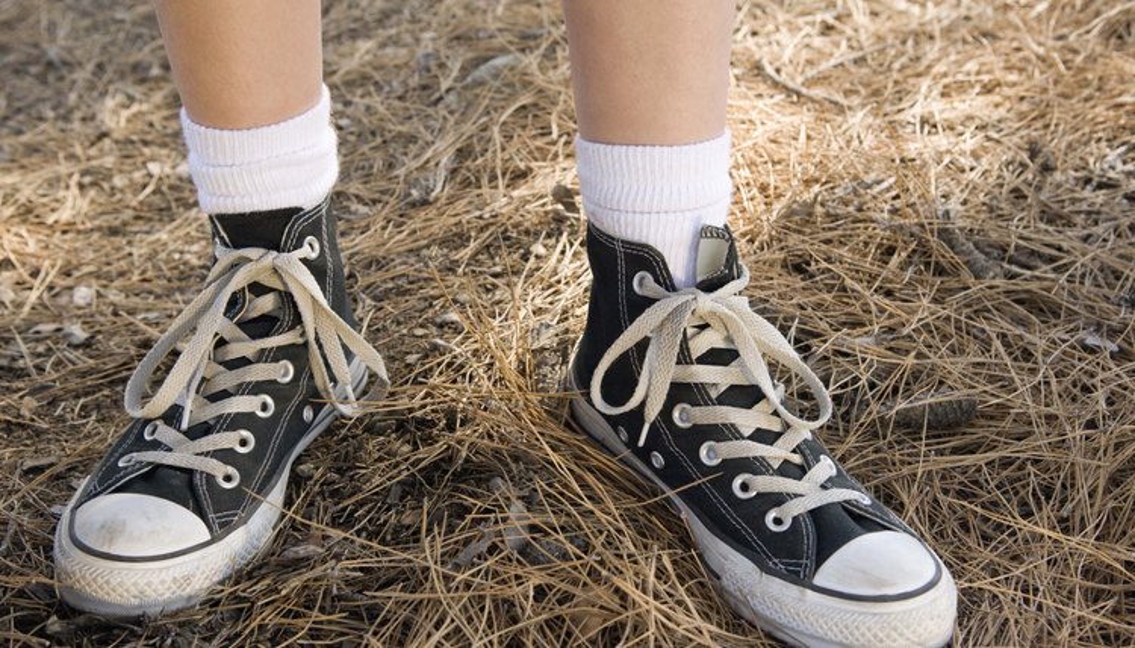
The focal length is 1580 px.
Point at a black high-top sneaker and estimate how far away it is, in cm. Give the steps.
Location: (218, 420)
Opposite edges: (106, 613), (333, 220)
Size in the image = sqrt((333 - 106)^2 + (613 - 220)^2) = 454 px
True size: about 25.3 cm
Distance from the camera = focal length * true size / size in the image = 1580 * 25.3 / 454 = 88.0 cm
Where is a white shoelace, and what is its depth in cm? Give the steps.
Location: (745, 370)
Opposite edges: (636, 276), (833, 500)
Size in the image = sqrt((833 - 636)^2 + (500 - 276)^2) = 298 px
True size: about 15.9 cm
Distance from the camera = focal length * true size / size in the image = 1580 * 15.9 / 298 = 84.3 cm
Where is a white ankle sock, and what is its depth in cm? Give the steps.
Location: (657, 196)
Opposite edges: (578, 171), (727, 214)
Size in the image = sqrt((727 - 578)^2 + (214 - 171)^2) = 155 px
True size: about 8.1 cm
Distance from the camera = focal length * true size / size in the image = 1580 * 8.1 / 155 = 82.6 cm
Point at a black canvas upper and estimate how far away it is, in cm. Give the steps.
Location: (686, 444)
Opposite edges: (589, 229), (816, 568)
Size in the image = sqrt((816 - 589)^2 + (568 - 229)^2) = 408 px
True size: about 21.8 cm
Distance from the camera = focal length * true size / size in the image = 1580 * 21.8 / 408 = 84.4 cm
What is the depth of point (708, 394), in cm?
84.7
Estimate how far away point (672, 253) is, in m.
0.845
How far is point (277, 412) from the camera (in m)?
0.897
